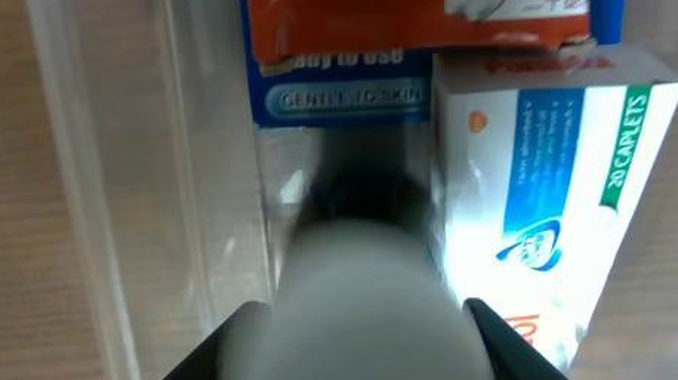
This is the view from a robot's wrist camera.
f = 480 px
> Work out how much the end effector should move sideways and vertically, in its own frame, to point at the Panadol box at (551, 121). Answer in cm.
4.1cm to the right, then 3.5cm up
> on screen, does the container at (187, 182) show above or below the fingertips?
above
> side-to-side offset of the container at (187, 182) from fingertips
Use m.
0.057m to the left
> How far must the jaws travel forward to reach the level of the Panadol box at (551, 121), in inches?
0.8in
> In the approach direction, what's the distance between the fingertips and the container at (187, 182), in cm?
7.3cm
